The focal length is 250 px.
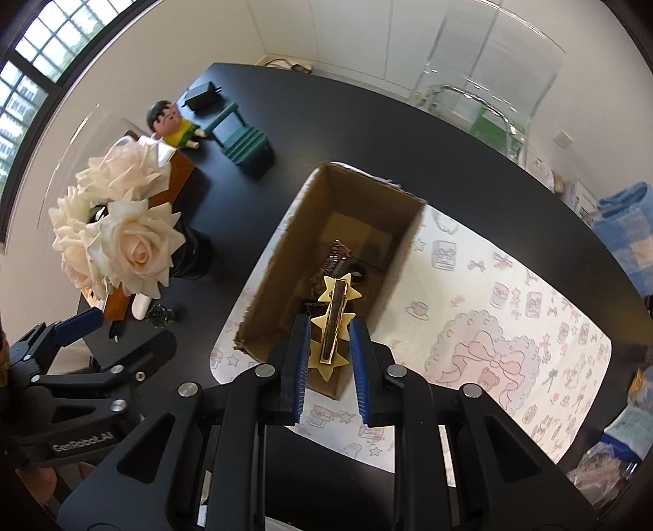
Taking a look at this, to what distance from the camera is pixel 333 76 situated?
4.140 feet

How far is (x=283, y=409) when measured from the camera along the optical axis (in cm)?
6.4

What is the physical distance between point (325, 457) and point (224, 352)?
9.24 inches

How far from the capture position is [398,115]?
1.211 ft

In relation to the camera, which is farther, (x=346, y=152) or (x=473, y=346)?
(x=346, y=152)

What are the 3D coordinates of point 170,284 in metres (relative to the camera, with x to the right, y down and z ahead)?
(-0.274, 0.035, 0.375)

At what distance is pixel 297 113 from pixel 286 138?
60 millimetres

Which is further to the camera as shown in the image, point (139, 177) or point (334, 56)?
point (334, 56)

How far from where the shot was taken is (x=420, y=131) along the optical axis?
0.360m

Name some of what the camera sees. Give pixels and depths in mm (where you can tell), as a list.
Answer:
- dark wrapper (337, 257): 333 mm
- small green chair (243, 143): 345 mm
- open cardboard box (400, 229)
- patterned mat (531, 319): 298 mm
- clear chair (490, 61)
- gold star hair clip (334, 323)

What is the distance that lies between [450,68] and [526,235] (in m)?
0.758

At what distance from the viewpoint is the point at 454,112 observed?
77.2 cm

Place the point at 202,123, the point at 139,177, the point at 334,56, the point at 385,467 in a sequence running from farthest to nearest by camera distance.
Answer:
the point at 334,56
the point at 202,123
the point at 385,467
the point at 139,177

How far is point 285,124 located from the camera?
391mm

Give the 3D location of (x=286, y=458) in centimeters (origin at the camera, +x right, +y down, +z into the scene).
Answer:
(-6.7, 32.1, 31.5)

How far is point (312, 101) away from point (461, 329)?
0.460 m

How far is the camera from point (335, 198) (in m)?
0.303

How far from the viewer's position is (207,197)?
1.276 ft
